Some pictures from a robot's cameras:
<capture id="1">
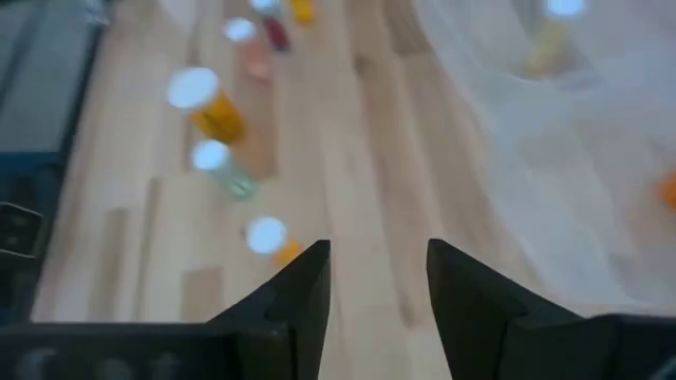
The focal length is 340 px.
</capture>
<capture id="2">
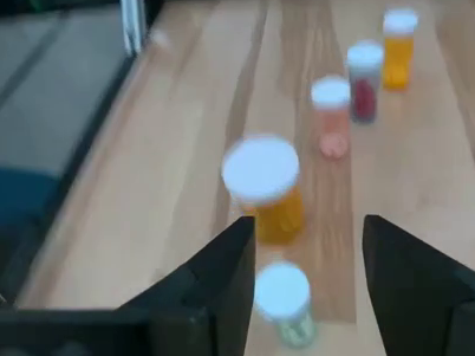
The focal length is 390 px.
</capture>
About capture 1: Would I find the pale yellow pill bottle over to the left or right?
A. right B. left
B

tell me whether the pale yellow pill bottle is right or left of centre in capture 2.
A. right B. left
A

